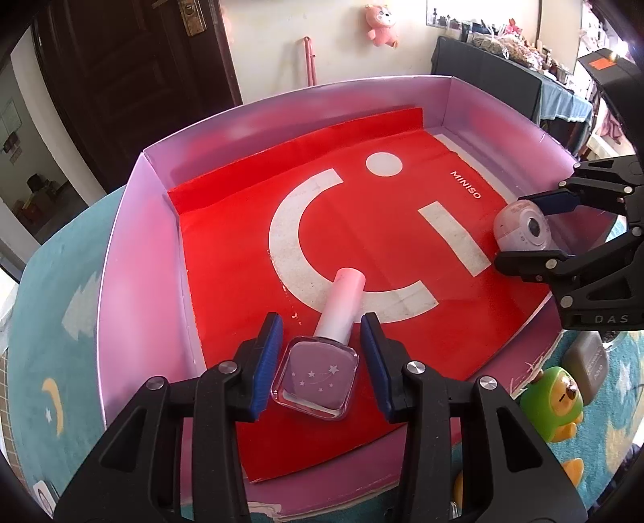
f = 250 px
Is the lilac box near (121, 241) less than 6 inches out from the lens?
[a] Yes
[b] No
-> [a] Yes
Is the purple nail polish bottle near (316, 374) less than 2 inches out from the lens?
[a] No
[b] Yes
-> [a] No
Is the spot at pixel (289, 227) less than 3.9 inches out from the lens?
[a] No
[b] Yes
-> [a] No
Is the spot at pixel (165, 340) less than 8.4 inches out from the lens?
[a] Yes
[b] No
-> [a] Yes
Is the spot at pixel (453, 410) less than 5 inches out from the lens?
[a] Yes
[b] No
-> [a] Yes
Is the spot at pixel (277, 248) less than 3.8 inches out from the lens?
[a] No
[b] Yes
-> [a] No
